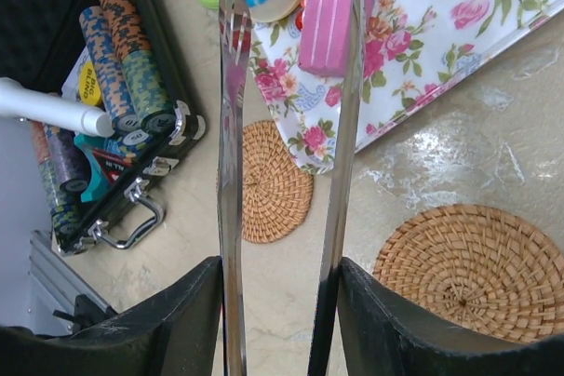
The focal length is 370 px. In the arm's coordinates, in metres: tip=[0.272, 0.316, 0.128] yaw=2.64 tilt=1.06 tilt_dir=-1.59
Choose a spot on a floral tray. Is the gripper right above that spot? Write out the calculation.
Floral tray: pixel (431, 39)
Spot straight below the gripper: (388, 250)
Offset right in the image: about 0.029 m
Offset up in the image: about 0.123 m
Image right, in the arm's axes = (cos(yaw), sin(yaw)) = (cos(2.64), sin(2.64)) = (-0.877, 0.481)
Image up, in the arm's axes = (-sin(yaw), cos(yaw)) = (-0.481, -0.877)
Move = offset right * image right + offset up * image up = 0.029 * (-0.877, 0.481) + 0.123 * (-0.481, -0.877) = (-0.085, -0.094) m
New position = tip + move = (0.272, 0.316) + (-0.085, -0.094) = (0.187, 0.222) m
Distance to move = sqrt((-0.085)^2 + (-0.094)^2) = 0.127 m
Lined up (within 0.02 m)? 0.127 >= 0.02, so no
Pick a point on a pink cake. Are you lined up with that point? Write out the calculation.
Pink cake: pixel (328, 11)
Spot straight below the gripper: (388, 250)
Offset right in the image: about -0.021 m
Offset up in the image: about 0.144 m
Image right, in the arm's axes = (cos(yaw), sin(yaw)) = (cos(2.64), sin(2.64)) = (-0.877, 0.481)
Image up, in the arm's axes = (-sin(yaw), cos(yaw)) = (-0.481, -0.877)
Move = offset right * image right + offset up * image up = -0.021 * (-0.877, 0.481) + 0.144 * (-0.481, -0.877) = (-0.051, -0.136) m
New position = tip + move = (0.272, 0.316) + (-0.051, -0.136) = (0.221, 0.180) m
Distance to move = sqrt((-0.051)^2 + (-0.136)^2) = 0.145 m
Lined up (within 0.02 m)? 0.145 >= 0.02, so no
